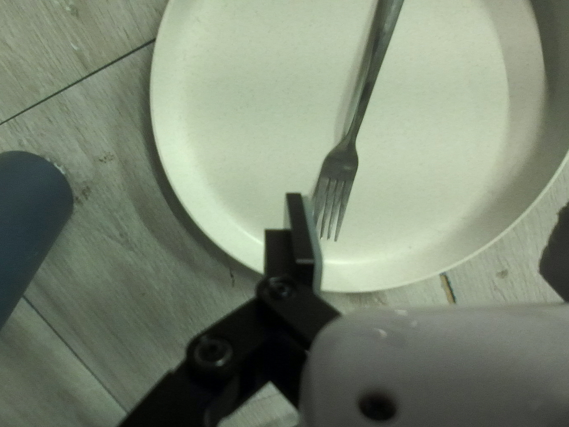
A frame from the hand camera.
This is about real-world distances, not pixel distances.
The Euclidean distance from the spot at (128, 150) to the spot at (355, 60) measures 15.8 cm.
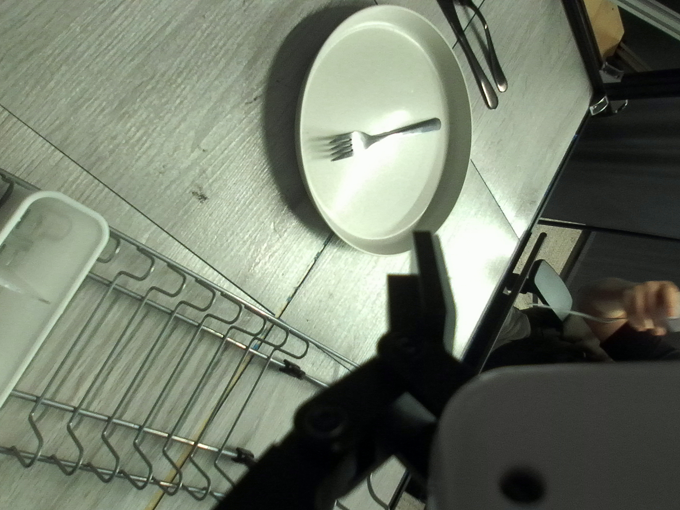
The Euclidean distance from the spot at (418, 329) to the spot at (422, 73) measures 51.7 cm.
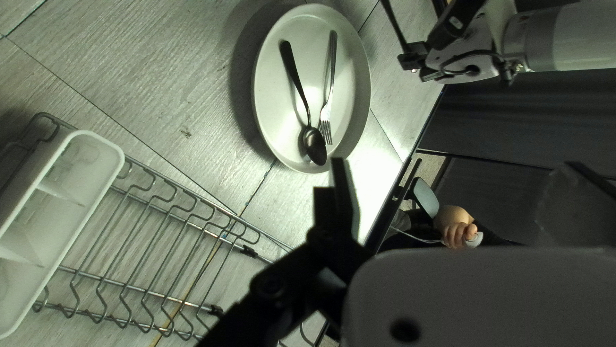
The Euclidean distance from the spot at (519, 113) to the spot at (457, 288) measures 151.0 cm.
